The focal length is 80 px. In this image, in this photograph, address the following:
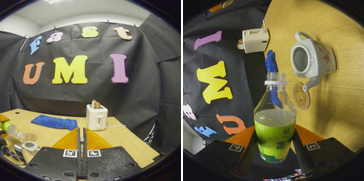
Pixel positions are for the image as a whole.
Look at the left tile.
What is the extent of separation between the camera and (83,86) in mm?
675

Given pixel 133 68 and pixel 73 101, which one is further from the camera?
pixel 73 101

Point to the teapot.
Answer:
(30, 145)

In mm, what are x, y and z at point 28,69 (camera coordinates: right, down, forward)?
(-705, -305, 741)

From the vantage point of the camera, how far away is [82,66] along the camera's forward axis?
2.225ft

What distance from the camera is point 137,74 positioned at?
0.566 m

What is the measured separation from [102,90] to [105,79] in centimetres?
10.2

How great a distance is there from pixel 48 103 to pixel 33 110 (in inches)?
9.80

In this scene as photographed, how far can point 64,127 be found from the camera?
18.65 inches

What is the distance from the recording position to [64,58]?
708mm

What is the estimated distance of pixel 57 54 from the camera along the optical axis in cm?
72.1

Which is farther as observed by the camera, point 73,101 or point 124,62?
point 73,101

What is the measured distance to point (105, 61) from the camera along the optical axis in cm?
63.5

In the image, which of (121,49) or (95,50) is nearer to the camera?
(121,49)

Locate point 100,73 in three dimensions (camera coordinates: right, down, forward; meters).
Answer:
(0.079, -0.149, 0.646)

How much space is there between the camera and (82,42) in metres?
0.690

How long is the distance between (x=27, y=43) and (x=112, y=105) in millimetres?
1481

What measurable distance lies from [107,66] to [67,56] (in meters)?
0.382
